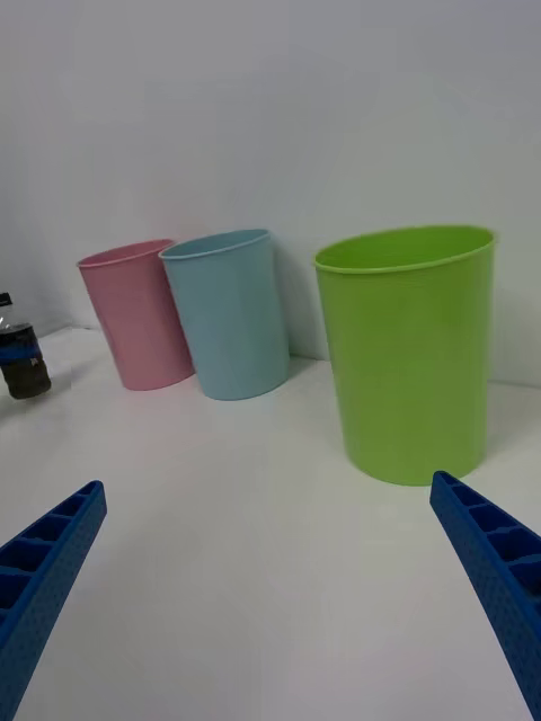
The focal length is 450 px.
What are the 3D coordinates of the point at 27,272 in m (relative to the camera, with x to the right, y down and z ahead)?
(-0.613, -0.237, 1.131)

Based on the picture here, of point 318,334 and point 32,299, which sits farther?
point 32,299

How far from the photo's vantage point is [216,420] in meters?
0.608

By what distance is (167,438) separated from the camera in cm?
59.1

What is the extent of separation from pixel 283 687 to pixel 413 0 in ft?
1.899

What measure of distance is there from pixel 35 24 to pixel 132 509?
0.782 meters

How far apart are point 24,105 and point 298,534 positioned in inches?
35.88

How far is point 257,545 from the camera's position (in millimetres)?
406

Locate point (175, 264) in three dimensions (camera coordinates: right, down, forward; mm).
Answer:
(-113, -124, 552)

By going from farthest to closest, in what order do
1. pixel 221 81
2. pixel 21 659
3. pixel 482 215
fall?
pixel 221 81
pixel 482 215
pixel 21 659

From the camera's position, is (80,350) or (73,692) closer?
(73,692)

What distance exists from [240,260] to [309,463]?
258 millimetres

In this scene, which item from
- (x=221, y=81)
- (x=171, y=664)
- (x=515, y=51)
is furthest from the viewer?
(x=221, y=81)

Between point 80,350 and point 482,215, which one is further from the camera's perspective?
point 80,350

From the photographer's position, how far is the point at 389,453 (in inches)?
16.62

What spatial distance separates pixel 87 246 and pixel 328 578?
82.6 centimetres

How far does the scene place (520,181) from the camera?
1.419 feet

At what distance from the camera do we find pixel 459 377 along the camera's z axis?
1.222 feet

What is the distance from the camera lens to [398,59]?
0.436m

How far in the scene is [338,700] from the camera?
289 mm

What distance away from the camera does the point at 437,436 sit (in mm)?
401

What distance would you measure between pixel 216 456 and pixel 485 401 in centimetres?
30.2

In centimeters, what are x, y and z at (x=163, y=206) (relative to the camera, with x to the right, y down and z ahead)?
(-17.1, -26.4, 74.1)
